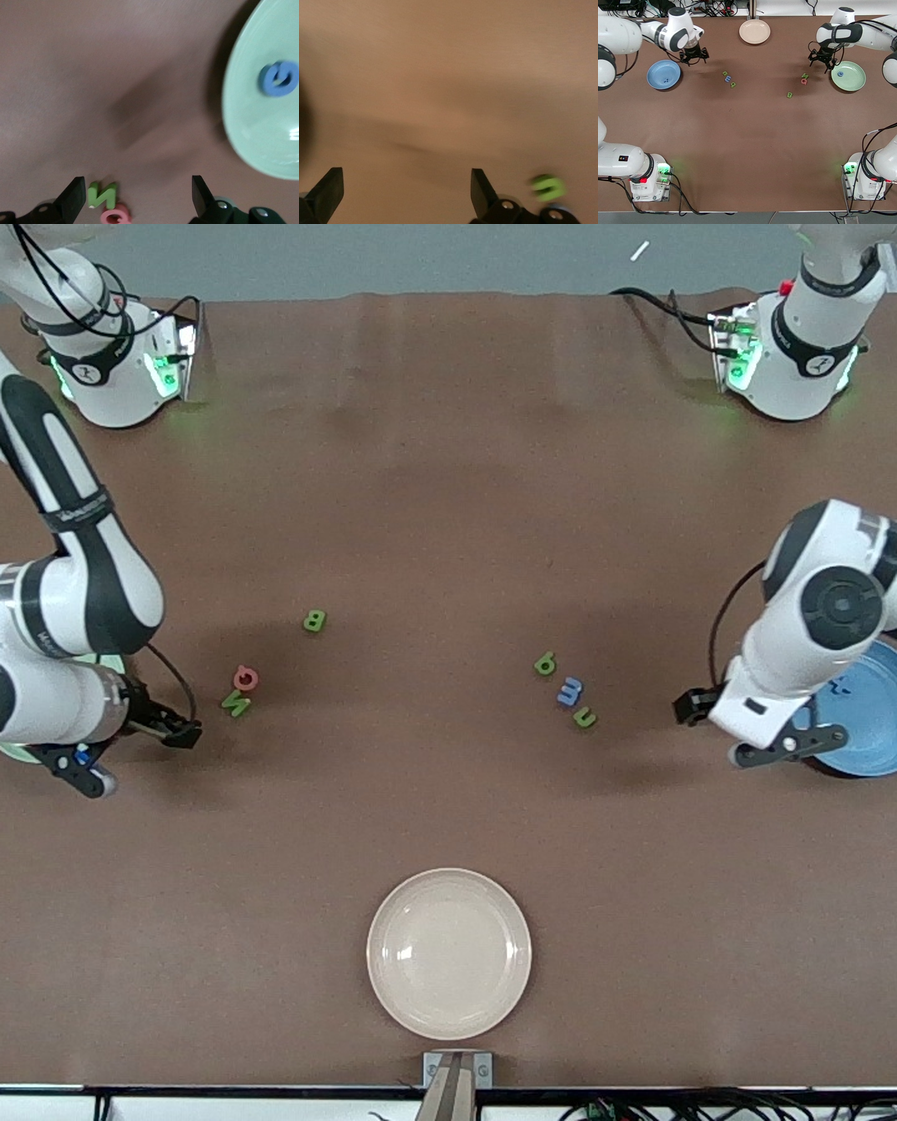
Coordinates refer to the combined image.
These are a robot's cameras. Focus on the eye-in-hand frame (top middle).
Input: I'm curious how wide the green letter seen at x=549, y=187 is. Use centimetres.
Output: About 3.2 centimetres across.
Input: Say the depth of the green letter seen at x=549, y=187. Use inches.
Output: I'd say 8.9 inches.
